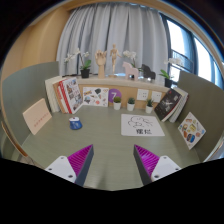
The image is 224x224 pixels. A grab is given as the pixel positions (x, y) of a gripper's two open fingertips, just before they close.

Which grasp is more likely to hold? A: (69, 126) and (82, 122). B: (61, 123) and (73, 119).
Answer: A

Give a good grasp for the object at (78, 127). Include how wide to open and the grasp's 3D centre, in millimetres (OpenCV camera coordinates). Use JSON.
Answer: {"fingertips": [[68, 126], [82, 122]], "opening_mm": 87, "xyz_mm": [-206, 73, 464]}

